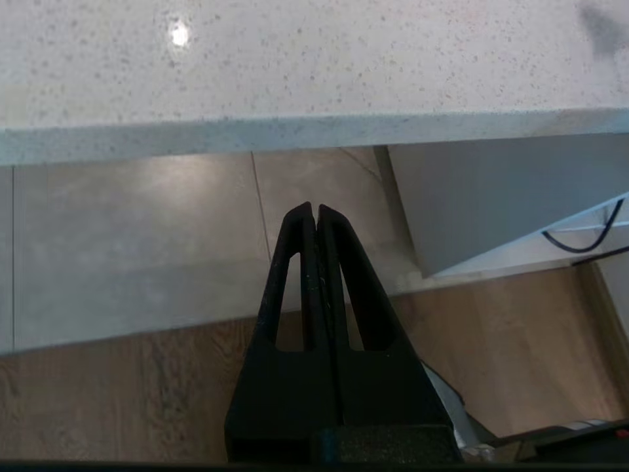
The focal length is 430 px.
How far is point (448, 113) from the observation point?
28.6cm

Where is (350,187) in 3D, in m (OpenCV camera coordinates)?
(0.097, -0.139, 1.234)

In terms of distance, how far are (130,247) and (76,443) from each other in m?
0.452

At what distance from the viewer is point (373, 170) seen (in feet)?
4.164

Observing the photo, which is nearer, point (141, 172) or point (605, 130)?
point (605, 130)

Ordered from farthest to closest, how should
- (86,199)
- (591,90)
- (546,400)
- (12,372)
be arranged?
(546,400) > (86,199) > (12,372) > (591,90)

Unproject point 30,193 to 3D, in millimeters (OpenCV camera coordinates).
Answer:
(-701, -106, 981)

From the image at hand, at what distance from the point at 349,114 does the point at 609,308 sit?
1373mm

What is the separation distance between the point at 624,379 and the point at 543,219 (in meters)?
0.877

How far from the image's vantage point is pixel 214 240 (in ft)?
3.545

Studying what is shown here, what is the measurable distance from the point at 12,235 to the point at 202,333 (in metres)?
0.509

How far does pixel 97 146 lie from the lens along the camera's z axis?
229 millimetres

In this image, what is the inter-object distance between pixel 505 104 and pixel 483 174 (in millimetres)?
621

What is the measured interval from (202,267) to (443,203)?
1.977ft

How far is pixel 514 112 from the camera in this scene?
30.3 cm

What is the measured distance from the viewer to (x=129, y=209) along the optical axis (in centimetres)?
103.8

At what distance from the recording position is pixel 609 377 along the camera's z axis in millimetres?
1327

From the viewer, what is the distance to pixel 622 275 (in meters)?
1.282

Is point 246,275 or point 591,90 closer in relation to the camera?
point 591,90

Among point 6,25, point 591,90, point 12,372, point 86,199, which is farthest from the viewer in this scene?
point 86,199

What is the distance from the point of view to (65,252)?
968mm

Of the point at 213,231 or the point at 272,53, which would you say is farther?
the point at 213,231

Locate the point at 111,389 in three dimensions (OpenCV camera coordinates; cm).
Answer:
(-46.3, 34.7, 91.6)
